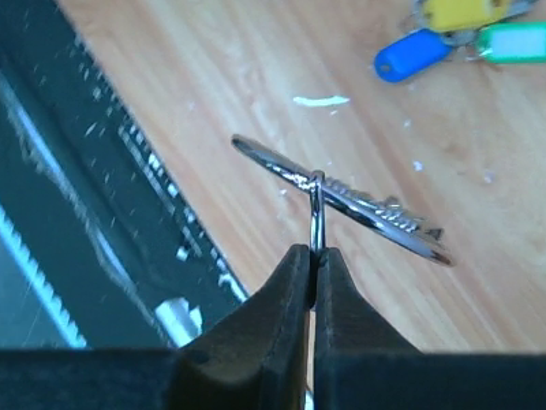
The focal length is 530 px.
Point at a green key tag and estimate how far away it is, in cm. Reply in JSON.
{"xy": [531, 40], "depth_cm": 30.1}
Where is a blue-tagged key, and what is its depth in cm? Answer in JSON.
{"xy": [419, 49], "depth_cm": 30.9}
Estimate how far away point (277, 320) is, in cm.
9.1
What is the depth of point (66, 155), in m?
0.362
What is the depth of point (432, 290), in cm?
32.8
